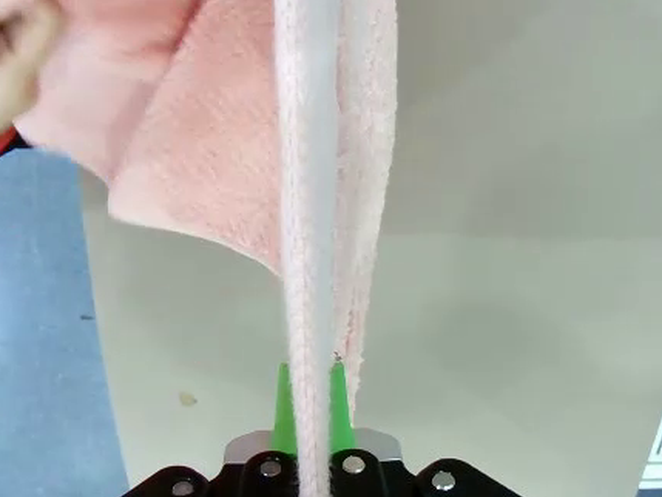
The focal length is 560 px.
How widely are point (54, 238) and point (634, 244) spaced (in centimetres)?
163.6

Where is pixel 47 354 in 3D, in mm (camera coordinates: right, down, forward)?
(-989, 371, 1763)

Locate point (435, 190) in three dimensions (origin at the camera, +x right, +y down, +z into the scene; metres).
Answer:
(0.088, -0.049, 0.464)

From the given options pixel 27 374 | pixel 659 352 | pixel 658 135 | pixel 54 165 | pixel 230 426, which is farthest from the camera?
pixel 27 374

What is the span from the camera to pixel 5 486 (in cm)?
205.7

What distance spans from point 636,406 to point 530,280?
183 mm

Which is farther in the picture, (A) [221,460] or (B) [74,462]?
(B) [74,462]

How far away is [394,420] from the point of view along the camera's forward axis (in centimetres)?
53.5

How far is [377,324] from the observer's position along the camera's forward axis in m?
0.509

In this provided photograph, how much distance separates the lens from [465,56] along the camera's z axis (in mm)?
427

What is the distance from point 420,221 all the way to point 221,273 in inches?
7.59

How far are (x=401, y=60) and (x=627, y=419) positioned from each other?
40.4 centimetres

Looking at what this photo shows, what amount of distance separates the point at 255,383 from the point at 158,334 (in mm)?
113

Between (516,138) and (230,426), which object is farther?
(230,426)

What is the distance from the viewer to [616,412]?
490 millimetres

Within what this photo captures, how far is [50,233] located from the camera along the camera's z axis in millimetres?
1618

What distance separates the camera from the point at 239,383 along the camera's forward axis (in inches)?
21.87

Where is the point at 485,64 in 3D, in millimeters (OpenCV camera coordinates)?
(126, -149, 426)

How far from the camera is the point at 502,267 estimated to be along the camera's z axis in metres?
0.472

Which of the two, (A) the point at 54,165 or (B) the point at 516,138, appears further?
(A) the point at 54,165

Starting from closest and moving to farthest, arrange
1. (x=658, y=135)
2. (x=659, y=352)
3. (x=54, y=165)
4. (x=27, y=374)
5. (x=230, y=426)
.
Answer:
1. (x=658, y=135)
2. (x=659, y=352)
3. (x=230, y=426)
4. (x=54, y=165)
5. (x=27, y=374)

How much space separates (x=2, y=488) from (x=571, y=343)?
2.532 meters

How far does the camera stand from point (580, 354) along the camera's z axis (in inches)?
18.92
